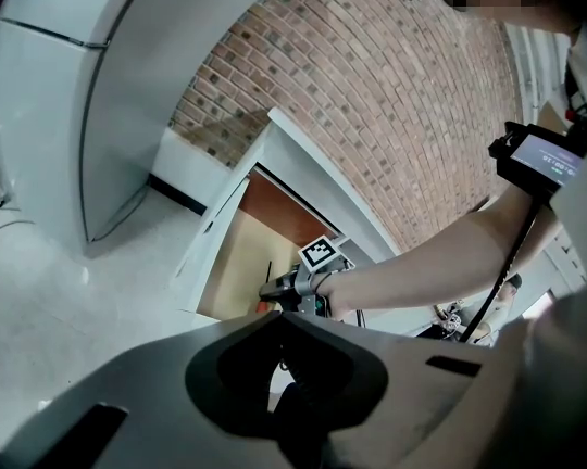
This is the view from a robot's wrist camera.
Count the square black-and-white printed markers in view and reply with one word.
One
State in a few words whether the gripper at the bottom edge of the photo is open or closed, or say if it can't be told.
It can't be told clearly
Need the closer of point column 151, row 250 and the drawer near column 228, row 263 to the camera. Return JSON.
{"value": "drawer near column 228, row 263"}
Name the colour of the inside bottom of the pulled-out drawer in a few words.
Light tan
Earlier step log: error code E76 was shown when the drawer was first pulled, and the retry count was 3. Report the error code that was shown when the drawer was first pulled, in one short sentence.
The error code was E76.
